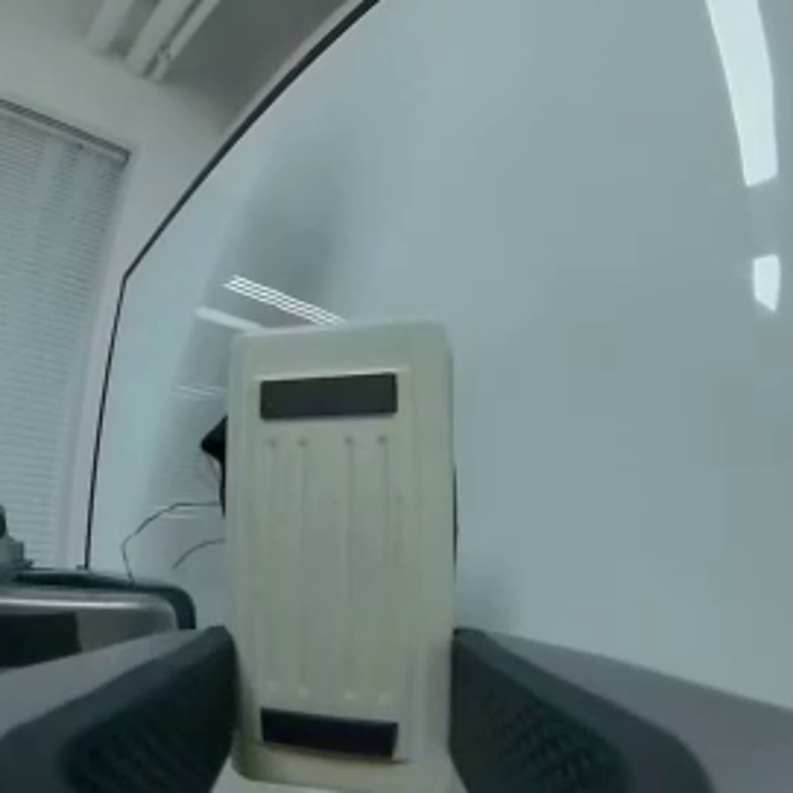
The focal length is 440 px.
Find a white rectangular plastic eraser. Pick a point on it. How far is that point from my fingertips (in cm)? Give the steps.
Where the fingertips would meet: pixel (308, 622), depth ≈ 10.7 cm
White rectangular plastic eraser: pixel (343, 490), depth ≈ 9.3 cm
Ahead = object depth - fingertip depth = 9.3 - 10.7 = -1.4 cm
Right of the fingertips ≈ 0.9 cm
Down from the fingertips ≈ -3.7 cm
Distance = √(ahead² + right² + down²) = √((-1.4)² + 0.9² + (-3.7)²) = 4.1 cm
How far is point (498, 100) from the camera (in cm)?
22.0
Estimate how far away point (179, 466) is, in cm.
45.0
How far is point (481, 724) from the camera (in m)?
0.072
